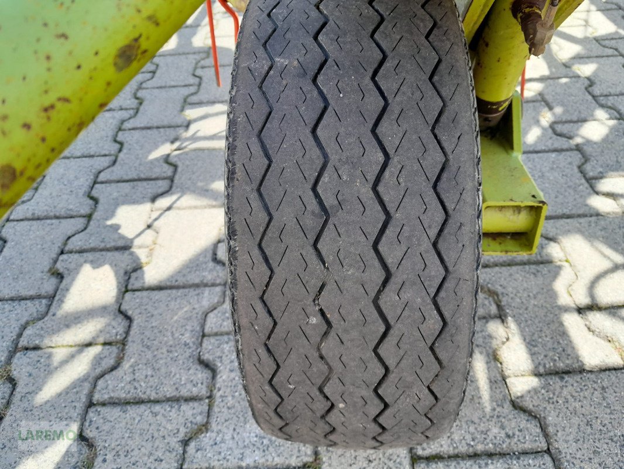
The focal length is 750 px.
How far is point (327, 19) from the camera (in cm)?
71.3
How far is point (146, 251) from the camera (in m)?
1.216
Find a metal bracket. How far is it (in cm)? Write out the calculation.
Position in the image: (508, 189)
Endpoints: (513, 94), (513, 253)
Size in pixels = 253 − 94 = 159 px
Real size ≈ 20.4 cm
Depth = focal length × real size ÷ size in pixels = 750 × 20.4 ÷ 159 = 96.2 cm
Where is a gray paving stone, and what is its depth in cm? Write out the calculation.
Position in the image: (487, 408)
Endpoints: (483, 453), (494, 319)
Size in pixels = √((494 − 483)² + (453 − 319)²) = 134 px
Real size ≈ 16.8 cm
Depth = focal length × real size ÷ size in pixels = 750 × 16.8 ÷ 134 = 94.0 cm
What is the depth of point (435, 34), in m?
0.713
